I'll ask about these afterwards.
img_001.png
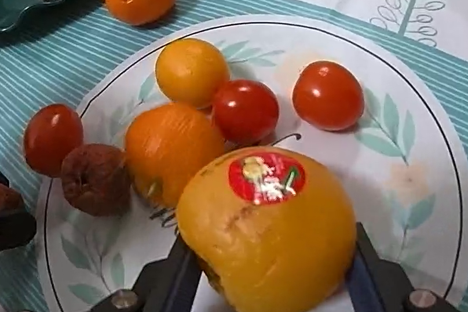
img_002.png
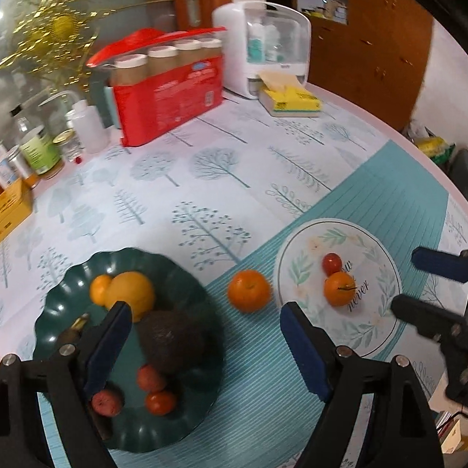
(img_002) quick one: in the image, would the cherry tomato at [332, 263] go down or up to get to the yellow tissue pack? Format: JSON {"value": "up"}
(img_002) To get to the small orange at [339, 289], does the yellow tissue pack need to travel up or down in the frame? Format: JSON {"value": "down"}
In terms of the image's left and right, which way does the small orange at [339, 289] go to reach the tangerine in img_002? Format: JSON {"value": "left"}
